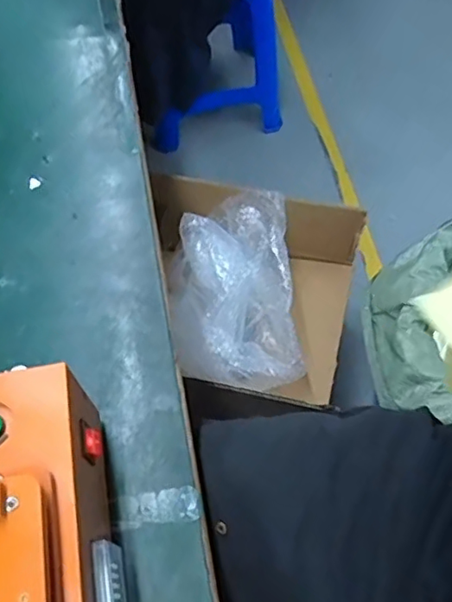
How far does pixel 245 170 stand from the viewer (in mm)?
1667

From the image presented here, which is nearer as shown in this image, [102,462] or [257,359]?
[102,462]

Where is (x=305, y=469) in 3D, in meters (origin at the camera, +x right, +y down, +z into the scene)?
(0.067, 0.143, 0.477)

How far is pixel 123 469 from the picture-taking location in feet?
1.479

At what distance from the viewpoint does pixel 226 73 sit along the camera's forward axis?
1.862 metres

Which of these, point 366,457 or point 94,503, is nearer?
point 94,503

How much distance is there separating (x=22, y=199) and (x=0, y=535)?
0.381 meters

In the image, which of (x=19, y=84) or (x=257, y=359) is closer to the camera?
(x=19, y=84)

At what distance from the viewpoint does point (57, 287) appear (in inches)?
21.12

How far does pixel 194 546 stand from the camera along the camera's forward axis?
42.6 cm

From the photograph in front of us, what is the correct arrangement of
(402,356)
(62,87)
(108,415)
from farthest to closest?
(402,356) > (62,87) > (108,415)

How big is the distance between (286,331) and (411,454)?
18.58 inches

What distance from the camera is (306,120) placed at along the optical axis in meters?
1.602

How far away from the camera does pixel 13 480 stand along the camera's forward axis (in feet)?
0.986

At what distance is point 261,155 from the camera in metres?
1.648

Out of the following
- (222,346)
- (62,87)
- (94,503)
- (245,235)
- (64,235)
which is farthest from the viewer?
(245,235)

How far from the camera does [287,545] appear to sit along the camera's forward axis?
45.3 cm

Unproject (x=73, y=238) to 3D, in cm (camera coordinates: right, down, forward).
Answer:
(-14.8, -6.0, 56.3)

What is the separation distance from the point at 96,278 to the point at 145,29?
0.803 meters

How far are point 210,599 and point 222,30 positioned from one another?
1644 millimetres

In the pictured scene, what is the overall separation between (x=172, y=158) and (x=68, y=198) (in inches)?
41.98

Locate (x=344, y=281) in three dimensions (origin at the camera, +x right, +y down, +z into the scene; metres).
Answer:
(0.233, -0.036, 1.124)

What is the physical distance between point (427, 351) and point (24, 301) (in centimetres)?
53.2
